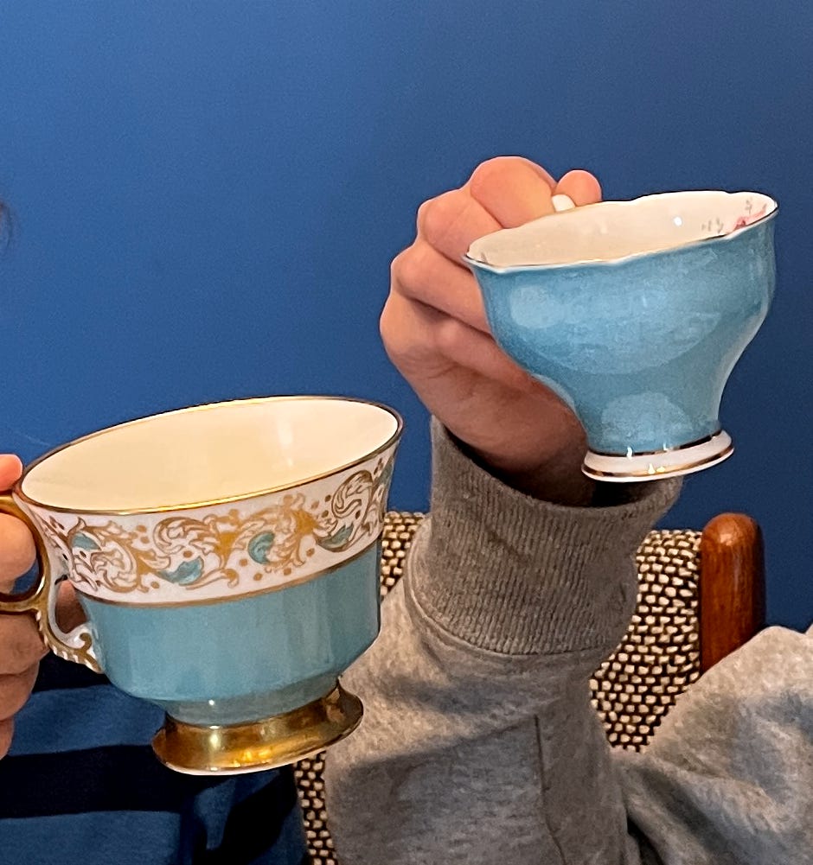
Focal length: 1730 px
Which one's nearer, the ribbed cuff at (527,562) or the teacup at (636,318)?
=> teacup
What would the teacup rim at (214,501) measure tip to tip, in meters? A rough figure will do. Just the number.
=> 0.10
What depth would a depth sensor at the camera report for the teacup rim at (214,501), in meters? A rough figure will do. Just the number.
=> 0.40
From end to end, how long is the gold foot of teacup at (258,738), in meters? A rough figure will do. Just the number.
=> 0.05
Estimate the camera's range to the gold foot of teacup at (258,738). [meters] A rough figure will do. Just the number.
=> 0.44
